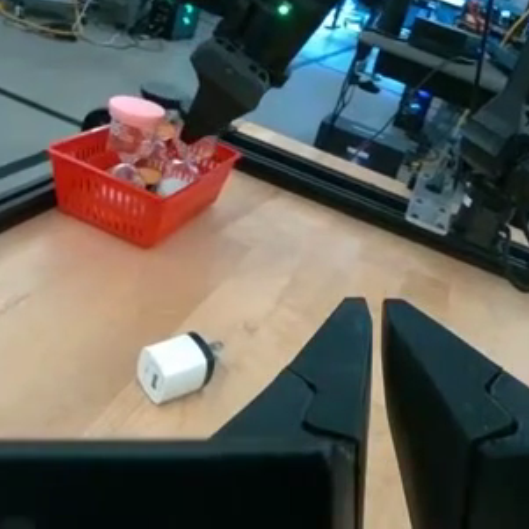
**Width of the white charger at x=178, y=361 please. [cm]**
4.6 cm.

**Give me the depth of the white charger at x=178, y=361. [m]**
0.325 m.

